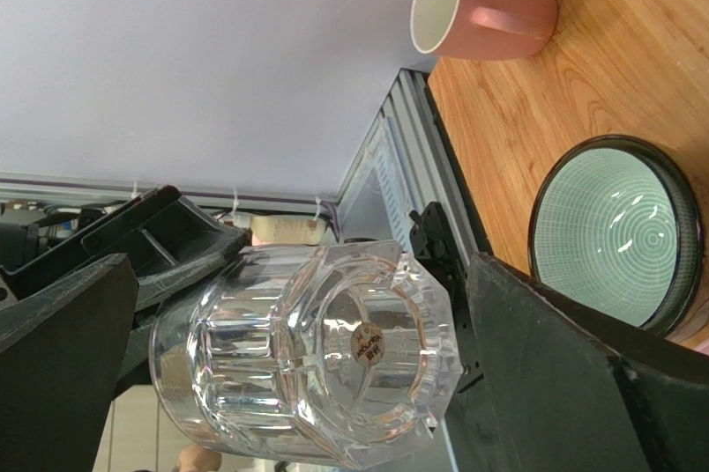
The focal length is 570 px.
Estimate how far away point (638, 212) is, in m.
0.33
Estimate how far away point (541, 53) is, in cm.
50.1
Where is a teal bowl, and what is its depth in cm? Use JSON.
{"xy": [615, 236], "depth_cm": 35.4}
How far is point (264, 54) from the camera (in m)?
0.73
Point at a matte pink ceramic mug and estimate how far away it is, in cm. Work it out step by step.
Position in the image: (482, 10)
Endpoints: (413, 0), (556, 19)
Span in pixels = √((556 − 413)² + (19 − 0)²) = 144 px
Real span ≈ 12.2 cm
Distance from the camera = focal length × real span ÷ span in pixels = 570 × 12.2 ÷ 144 = 48.3 cm
